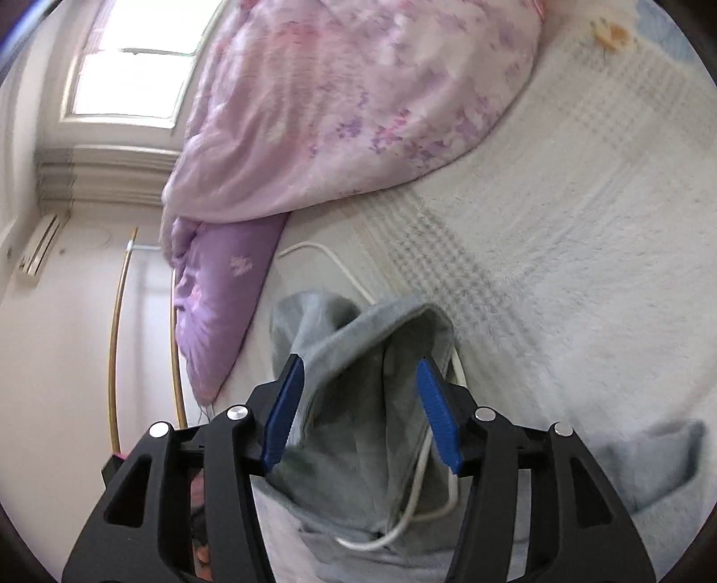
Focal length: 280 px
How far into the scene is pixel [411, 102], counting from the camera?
I'd estimate 0.149 m.

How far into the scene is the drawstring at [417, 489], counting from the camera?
I'd estimate 0.145 m.

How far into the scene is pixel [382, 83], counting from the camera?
I'd estimate 0.154 m.

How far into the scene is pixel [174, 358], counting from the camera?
I'd estimate 1.423 m.

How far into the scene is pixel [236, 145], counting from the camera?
I'd estimate 0.264 m.

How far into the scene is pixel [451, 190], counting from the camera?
I'd estimate 0.168 m.

